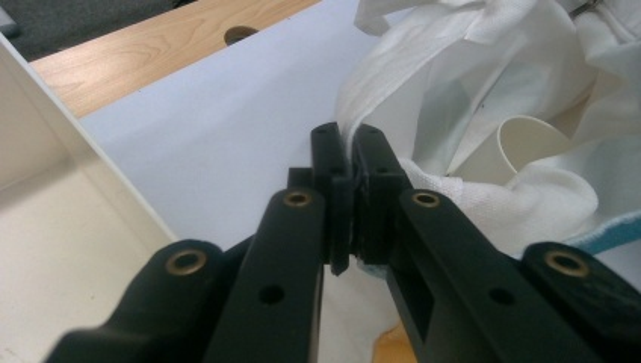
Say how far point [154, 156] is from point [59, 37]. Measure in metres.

1.202

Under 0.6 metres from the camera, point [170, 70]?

Yes.

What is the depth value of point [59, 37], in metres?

1.093

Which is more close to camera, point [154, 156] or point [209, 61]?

point [154, 156]

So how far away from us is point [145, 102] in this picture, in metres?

0.292

